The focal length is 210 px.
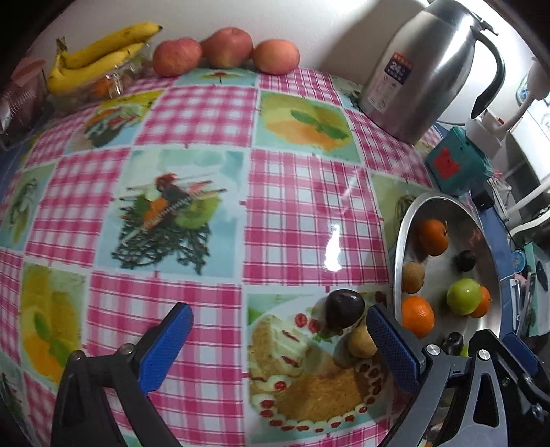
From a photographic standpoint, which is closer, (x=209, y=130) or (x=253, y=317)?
(x=253, y=317)

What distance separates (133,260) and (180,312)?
0.071 metres

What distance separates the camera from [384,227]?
18.5 cm

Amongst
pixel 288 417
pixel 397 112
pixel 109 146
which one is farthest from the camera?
pixel 397 112

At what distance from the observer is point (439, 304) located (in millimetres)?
169

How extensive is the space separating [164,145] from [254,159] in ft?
0.300

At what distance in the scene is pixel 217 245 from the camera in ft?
0.483

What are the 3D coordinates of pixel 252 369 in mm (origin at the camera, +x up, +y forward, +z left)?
(-85, 122, 18)

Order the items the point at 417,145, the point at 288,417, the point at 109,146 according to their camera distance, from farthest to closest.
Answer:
the point at 417,145 → the point at 109,146 → the point at 288,417

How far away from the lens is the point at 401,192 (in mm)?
210

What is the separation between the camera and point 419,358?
5.8cm

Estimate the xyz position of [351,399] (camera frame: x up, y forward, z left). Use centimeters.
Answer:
(-12.1, 12.3, -5.7)

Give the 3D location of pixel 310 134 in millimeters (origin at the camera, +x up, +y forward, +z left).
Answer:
(118, 209, -35)

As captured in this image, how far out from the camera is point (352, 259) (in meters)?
0.165

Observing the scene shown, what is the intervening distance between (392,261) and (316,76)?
333mm

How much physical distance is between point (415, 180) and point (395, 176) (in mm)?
41

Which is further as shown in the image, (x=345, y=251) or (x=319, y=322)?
(x=345, y=251)

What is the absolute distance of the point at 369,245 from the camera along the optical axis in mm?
174

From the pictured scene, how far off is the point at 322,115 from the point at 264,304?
233 mm

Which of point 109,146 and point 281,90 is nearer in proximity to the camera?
point 109,146

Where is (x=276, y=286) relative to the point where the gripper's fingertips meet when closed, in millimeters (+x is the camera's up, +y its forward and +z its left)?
(4, 15, 1)

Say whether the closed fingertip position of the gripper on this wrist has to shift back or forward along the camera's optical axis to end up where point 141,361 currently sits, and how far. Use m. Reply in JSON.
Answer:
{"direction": "back", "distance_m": 0.074}

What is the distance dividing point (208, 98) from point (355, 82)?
0.981 ft

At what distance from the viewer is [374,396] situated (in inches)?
4.95

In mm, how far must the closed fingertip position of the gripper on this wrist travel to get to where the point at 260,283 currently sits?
19

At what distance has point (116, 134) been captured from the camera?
162 mm

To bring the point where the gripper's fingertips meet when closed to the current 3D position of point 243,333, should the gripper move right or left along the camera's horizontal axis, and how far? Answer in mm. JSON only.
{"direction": "left", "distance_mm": 23}
